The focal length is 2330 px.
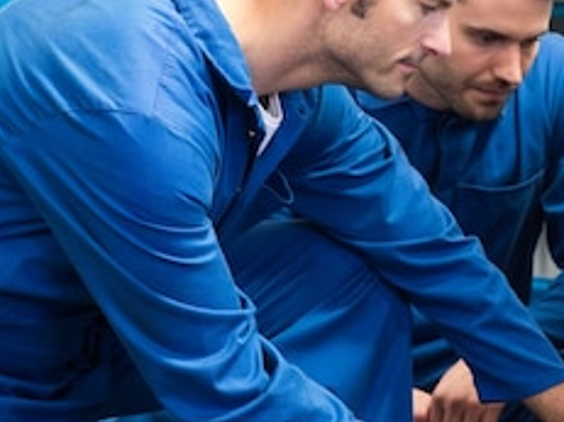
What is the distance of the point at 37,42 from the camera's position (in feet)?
8.61

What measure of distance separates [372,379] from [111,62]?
659 millimetres

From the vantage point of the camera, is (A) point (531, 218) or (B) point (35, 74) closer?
(B) point (35, 74)

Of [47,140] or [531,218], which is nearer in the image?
[47,140]

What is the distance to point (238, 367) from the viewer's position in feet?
8.37

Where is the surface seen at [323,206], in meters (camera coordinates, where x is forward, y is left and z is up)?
(3.01, -0.05, 0.01)

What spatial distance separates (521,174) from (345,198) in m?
0.54

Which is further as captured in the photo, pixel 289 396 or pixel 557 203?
pixel 557 203

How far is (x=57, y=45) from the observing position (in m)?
2.60

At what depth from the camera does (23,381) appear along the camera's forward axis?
284 centimetres

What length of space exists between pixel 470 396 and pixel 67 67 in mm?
908

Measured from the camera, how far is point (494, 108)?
3342 millimetres

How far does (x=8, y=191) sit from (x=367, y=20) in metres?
0.46

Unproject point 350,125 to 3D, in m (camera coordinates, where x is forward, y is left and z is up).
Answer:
(2.98, -0.09, 0.11)

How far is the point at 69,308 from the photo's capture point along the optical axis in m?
2.82

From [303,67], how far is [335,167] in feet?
1.00

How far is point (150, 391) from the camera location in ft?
9.69

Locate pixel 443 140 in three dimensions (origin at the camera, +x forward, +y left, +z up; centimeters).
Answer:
(345, -24, 10)

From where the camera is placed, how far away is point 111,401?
117 inches

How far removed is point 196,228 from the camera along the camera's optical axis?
2.53m

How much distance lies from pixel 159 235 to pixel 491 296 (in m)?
0.64
